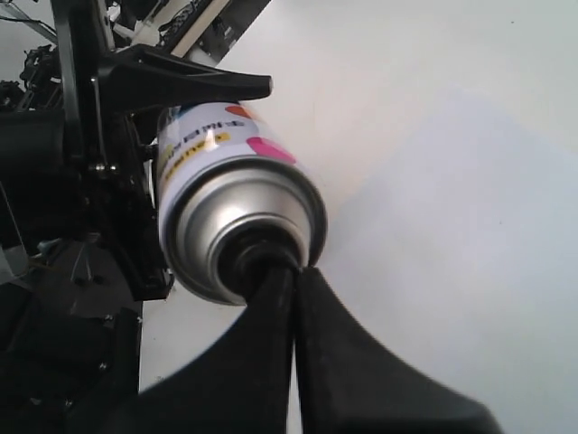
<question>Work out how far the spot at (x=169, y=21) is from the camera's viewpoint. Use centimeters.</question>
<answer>~164.7cm</answer>
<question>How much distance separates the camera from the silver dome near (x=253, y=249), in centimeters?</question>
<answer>~12.8cm</answer>
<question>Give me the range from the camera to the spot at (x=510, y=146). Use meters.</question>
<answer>~0.290m</answer>
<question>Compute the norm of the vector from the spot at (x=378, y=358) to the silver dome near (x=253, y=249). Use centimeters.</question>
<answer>~6.2cm</answer>
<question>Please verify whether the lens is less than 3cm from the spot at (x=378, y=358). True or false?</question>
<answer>false</answer>
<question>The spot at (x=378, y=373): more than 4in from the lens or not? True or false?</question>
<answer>false</answer>
